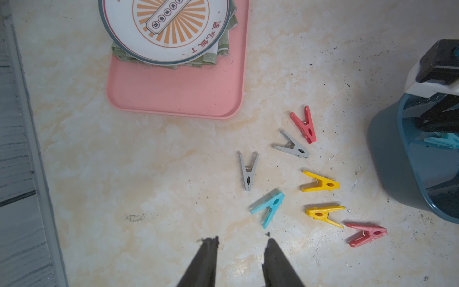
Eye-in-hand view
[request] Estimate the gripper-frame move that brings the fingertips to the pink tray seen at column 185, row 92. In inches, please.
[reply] left by 3.2, up by 1.9, forward by 8.5
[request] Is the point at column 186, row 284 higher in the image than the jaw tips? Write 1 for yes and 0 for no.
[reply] 0
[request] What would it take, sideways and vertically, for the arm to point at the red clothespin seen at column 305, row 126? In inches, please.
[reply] right by 4.3, up by 0.3
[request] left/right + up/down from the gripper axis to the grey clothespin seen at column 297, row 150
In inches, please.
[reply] right by 3.7, down by 0.8
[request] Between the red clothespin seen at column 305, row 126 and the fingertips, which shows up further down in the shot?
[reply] the fingertips
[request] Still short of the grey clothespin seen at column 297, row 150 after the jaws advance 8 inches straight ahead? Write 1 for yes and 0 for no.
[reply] 0
